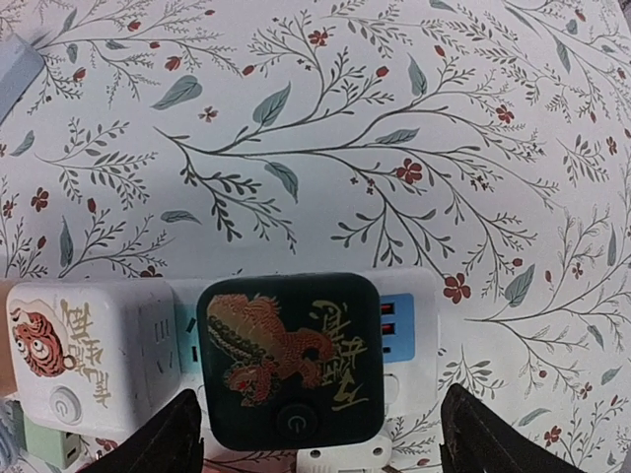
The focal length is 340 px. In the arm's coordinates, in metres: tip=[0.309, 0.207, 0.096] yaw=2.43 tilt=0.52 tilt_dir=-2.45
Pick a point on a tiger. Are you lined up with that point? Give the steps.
Tiger: pixel (35, 337)
Where the gripper would land: (320, 408)
Offset right in the image ≈ -0.101 m
Offset up in the image ≈ 0.017 m
Image right, in the arm's axes = (cos(yaw), sin(yaw)) = (cos(2.43), sin(2.43)) = (-0.757, 0.653)
Image up, in the arm's axes = (-sin(yaw), cos(yaw)) = (-0.653, -0.757)
Move = offset right × image right + offset up × image up = -0.101 × (-0.757, 0.653) + 0.017 × (-0.653, -0.757) = (0.065, -0.079) m
New position = tip + move = (0.309, 0.207) + (0.065, -0.079) = (0.374, 0.128) m
Distance to move = √(0.065² + (-0.079)²) = 0.102 m
Lined up (within 0.02 m)? 0.102 ≥ 0.02, so no
